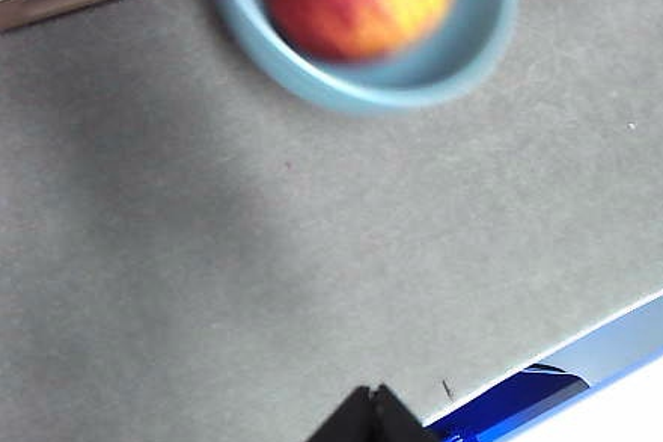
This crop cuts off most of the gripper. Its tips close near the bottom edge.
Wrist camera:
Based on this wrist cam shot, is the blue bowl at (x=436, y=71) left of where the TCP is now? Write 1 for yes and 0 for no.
0
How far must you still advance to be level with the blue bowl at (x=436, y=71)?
Estimated 23.3 centimetres.
